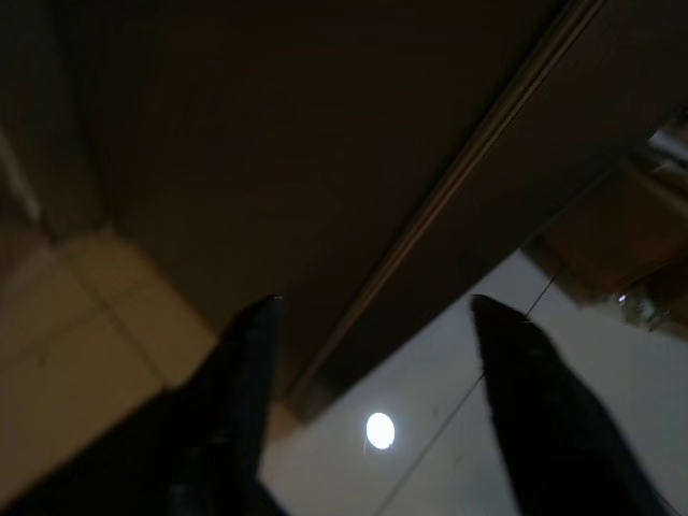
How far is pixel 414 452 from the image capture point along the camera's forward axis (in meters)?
0.90

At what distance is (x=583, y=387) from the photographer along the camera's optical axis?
0.08 meters

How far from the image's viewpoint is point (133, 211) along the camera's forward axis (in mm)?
828

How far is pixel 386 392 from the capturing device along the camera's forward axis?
944 millimetres

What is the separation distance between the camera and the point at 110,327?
0.85 metres

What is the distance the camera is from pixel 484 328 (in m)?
0.10

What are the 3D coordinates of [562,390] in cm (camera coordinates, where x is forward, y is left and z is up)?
(7.6, -3.6, -2.2)

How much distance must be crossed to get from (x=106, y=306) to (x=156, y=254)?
0.460 ft

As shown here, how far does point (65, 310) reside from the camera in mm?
846

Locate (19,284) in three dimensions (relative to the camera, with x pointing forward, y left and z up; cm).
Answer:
(84.8, 64.5, -3.9)

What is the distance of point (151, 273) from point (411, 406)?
61.4 cm

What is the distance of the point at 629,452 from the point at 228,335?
0.07m

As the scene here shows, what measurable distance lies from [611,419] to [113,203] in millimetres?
943

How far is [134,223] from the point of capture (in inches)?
33.63

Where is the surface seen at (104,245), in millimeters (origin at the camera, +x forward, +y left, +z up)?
(910, 515, 38)

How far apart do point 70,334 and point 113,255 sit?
0.17m

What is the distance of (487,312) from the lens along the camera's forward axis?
10.3 centimetres

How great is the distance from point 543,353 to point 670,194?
1.34 metres
